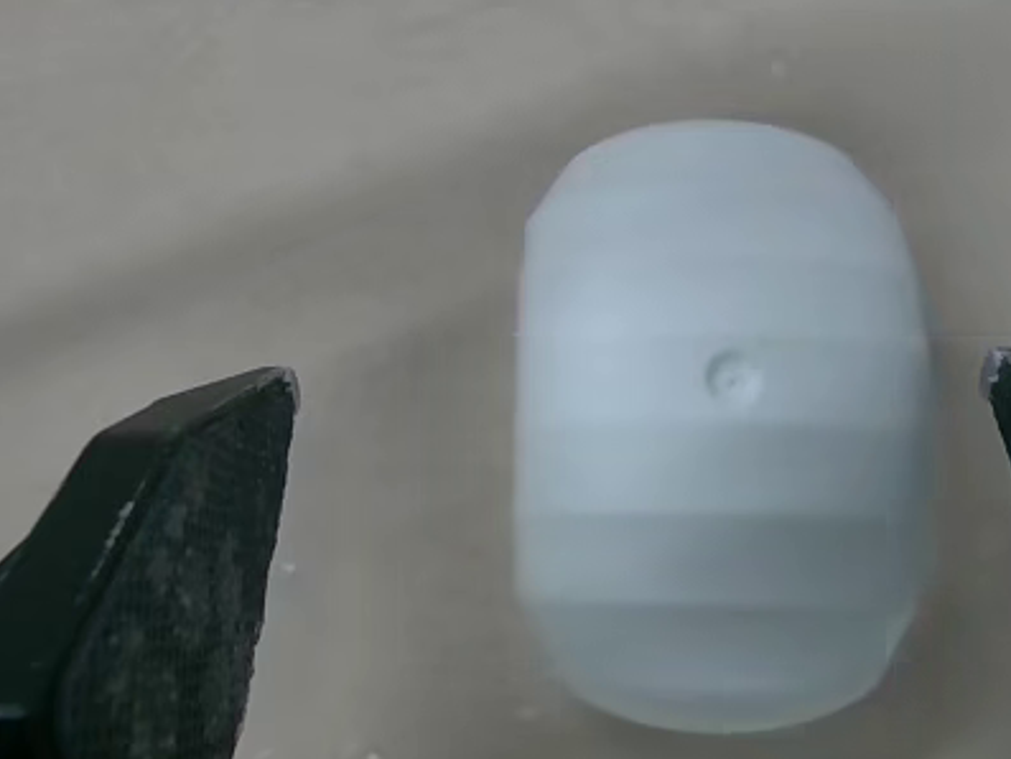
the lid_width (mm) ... 38
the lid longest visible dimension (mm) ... 60
